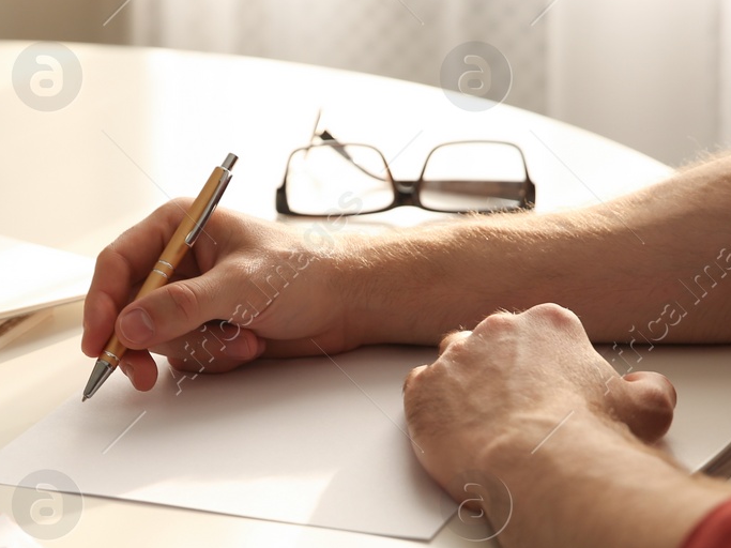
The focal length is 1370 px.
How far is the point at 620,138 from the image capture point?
212cm

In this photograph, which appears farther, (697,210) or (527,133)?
(527,133)

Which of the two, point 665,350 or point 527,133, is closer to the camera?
point 665,350

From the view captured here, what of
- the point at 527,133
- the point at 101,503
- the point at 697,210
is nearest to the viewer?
the point at 101,503

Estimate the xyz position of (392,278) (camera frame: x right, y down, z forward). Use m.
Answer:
(0.02, 0.00, 0.92)

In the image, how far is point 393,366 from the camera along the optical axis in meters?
0.87

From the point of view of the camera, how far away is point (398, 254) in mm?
943

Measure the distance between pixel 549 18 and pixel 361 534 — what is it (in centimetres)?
156

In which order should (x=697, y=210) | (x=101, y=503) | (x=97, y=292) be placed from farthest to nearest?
(x=697, y=210)
(x=97, y=292)
(x=101, y=503)

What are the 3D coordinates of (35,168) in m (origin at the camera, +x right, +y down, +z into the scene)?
(-0.29, -0.09, 1.19)

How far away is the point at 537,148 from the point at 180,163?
33 cm

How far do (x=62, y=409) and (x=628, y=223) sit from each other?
0.44 m

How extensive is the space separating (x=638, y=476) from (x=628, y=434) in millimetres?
66

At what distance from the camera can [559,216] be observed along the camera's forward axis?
1.01 metres

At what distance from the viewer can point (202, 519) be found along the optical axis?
2.20ft

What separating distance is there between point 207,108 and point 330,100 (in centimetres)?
13

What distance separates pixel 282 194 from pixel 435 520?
48 centimetres

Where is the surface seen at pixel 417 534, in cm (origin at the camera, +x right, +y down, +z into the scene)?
(2, 12, 66)

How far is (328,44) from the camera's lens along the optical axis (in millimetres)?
2237

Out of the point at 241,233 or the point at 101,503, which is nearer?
the point at 101,503

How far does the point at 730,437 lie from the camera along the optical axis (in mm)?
757

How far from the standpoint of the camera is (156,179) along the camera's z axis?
116cm

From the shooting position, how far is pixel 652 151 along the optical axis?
211 cm
